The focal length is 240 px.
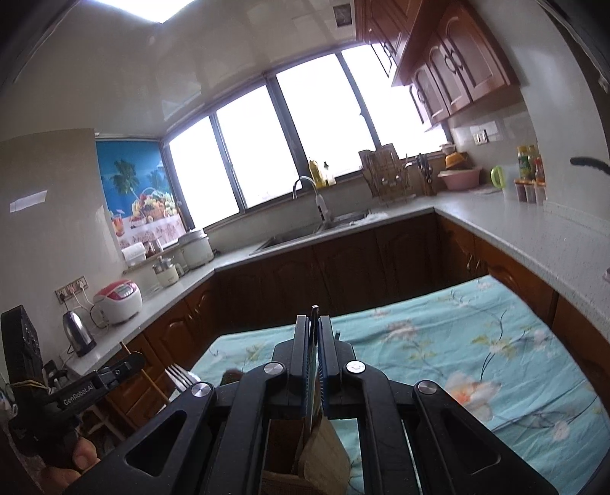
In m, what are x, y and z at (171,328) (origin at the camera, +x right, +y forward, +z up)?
(-0.730, 1.053, -0.354)

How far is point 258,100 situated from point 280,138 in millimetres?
460

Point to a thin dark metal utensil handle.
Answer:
(314,312)

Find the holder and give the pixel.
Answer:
(280, 453)

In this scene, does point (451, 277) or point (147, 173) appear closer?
point (451, 277)

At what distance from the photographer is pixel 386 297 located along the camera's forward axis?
1.335 meters

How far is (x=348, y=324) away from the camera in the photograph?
1.641 ft

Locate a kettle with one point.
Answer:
(77, 333)

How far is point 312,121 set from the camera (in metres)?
1.728

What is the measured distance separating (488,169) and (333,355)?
1703 millimetres

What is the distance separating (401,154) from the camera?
1672mm

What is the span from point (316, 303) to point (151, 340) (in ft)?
3.202

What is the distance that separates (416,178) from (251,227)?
138.5cm

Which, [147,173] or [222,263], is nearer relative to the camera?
[222,263]

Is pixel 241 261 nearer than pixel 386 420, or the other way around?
pixel 386 420

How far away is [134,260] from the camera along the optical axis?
1.384m

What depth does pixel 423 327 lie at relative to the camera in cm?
39.8

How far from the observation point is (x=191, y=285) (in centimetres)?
125.9

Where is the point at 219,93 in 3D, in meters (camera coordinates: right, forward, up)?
(-0.850, 1.674, 1.574)

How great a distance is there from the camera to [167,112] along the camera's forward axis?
5.105 feet
